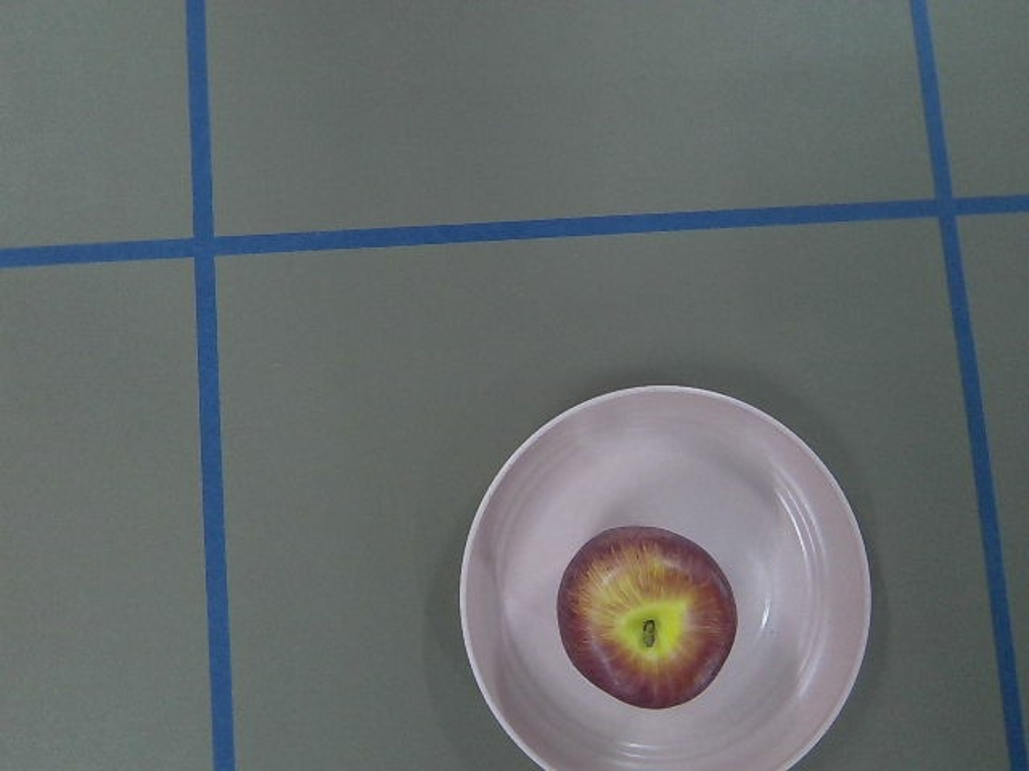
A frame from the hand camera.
(1) Jaw opening for the apple @ (645, 598)?
[A] 140 millimetres
[B] 75 millimetres
Solution: B
